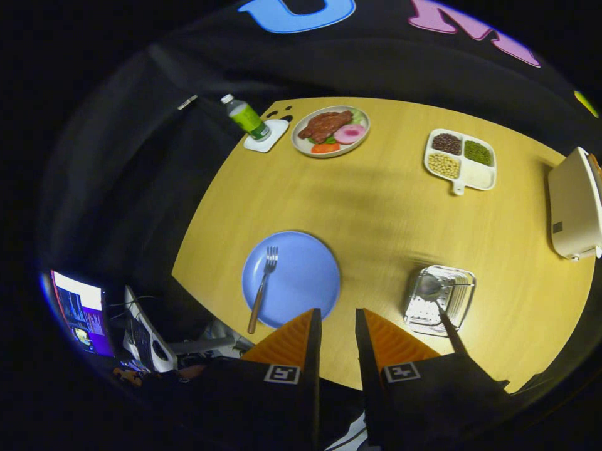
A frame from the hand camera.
Operator: Give the pixel coordinates of the table.
Robot: (384, 213)
Operator: Where in the image can you see the fork?
Robot: (263, 286)
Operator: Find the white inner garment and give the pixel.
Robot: Not visible.
Operator: Let me check the distance from the spot at pixel (199, 275) to the green bottle seen at (246, 117). Spell it out.
Robot: Five hundred twenty-seven millimetres.
Operator: What distance separates the spot at pixel (236, 336) from the blue plate seen at (299, 275)? Spell it out.
Robot: One thousand four hundred eighty-three millimetres.
